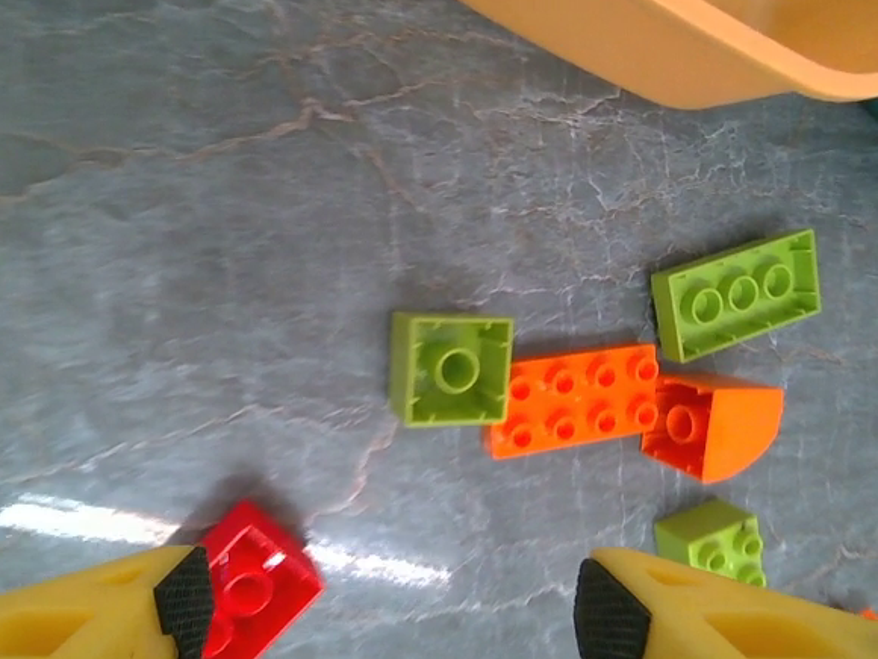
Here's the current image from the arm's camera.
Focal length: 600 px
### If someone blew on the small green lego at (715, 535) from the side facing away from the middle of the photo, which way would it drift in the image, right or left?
left

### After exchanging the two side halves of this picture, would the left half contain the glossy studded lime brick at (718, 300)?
yes

